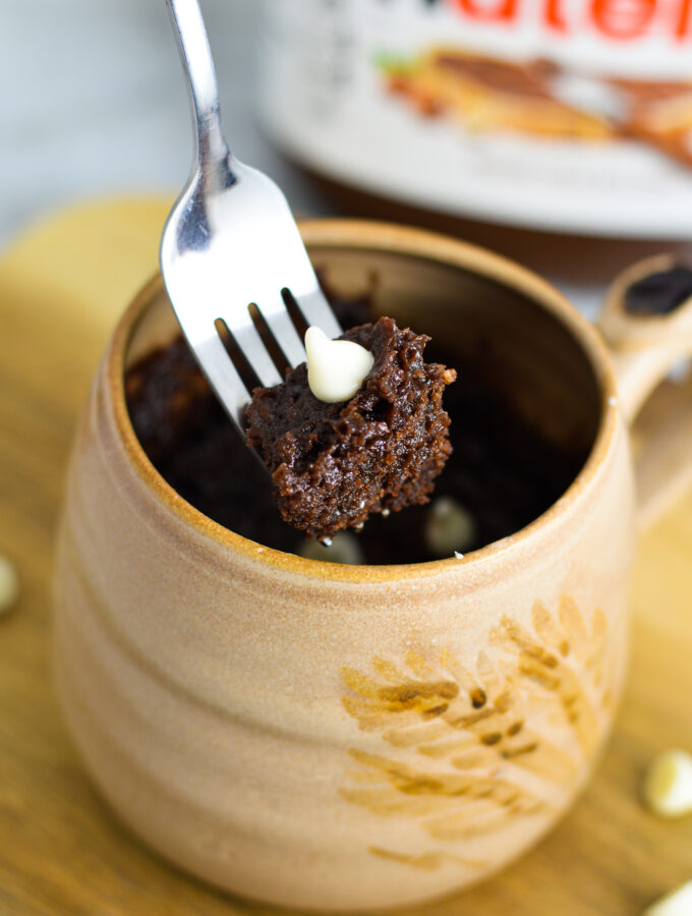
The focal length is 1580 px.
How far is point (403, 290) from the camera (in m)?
0.267
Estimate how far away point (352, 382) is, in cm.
21.3
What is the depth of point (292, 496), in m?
0.210
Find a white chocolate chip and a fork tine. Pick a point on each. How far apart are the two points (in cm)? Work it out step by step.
White chocolate chip: pixel (335, 366), depth ≈ 21.1 cm
Fork tine: pixel (223, 378), depth ≈ 23.1 cm
Offset in the image plane ≈ 1.6 cm
Depth offset = 23.1 − 21.1 = 2.0 cm
Distance = √(offset in the image plane² + depth offset²) = √(1.6² + 2.0²) = 2.6 cm
